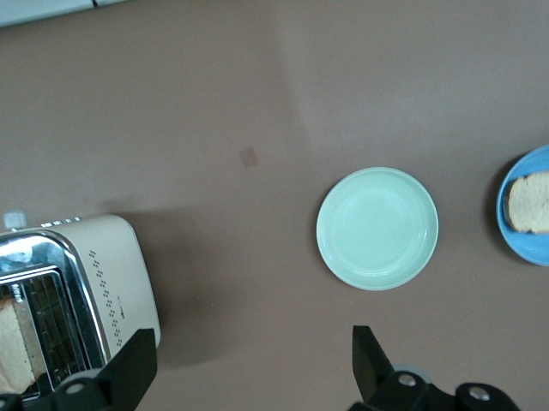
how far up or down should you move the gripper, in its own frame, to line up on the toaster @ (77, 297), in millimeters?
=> It's 59 mm down.
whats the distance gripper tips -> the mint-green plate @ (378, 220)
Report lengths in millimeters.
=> Something like 432 mm.
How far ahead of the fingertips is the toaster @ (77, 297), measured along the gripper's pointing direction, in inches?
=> Still 8.3 in.
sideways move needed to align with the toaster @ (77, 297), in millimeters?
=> 221 mm left.
